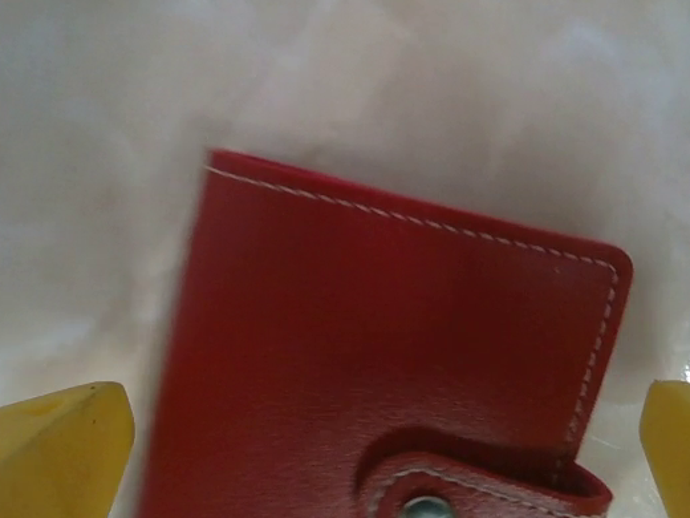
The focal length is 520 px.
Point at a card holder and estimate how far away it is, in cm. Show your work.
Position in the image: (384, 351)
Endpoints: (173, 335), (591, 409)
Span in pixels = √((591 - 173)² + (409 - 335)²) = 424 px
Real span ≈ 7.6 cm
Distance from the camera = focal length · real span / span in pixels = 520 · 7.6 / 424 = 9.3 cm
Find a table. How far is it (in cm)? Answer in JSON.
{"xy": [516, 45], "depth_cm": 9.8}
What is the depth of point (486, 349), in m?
0.090
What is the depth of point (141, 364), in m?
0.108
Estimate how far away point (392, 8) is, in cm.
9.9
